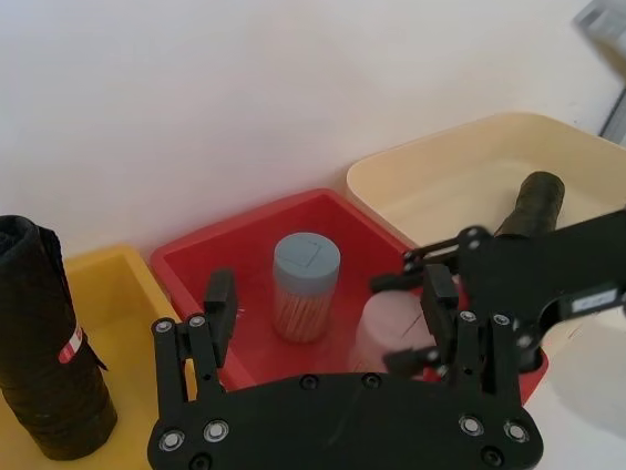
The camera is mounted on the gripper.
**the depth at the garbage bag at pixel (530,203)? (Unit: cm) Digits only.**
51.8

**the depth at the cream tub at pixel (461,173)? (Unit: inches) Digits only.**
23.4

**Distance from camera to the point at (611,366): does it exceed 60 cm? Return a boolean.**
false

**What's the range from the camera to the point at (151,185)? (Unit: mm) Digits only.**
320

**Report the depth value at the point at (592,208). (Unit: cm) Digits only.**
57.0

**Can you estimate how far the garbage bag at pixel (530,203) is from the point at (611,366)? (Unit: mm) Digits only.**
197

